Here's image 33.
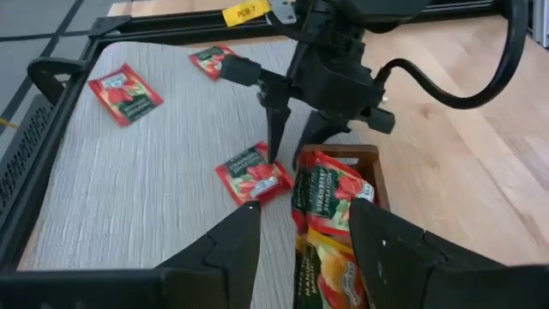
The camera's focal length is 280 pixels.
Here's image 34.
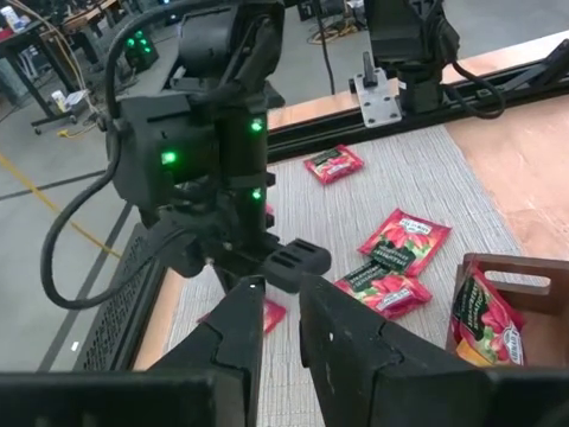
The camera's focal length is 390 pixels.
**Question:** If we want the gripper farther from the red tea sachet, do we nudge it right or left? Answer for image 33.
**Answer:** right

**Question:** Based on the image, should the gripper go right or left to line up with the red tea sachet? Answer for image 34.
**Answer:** right

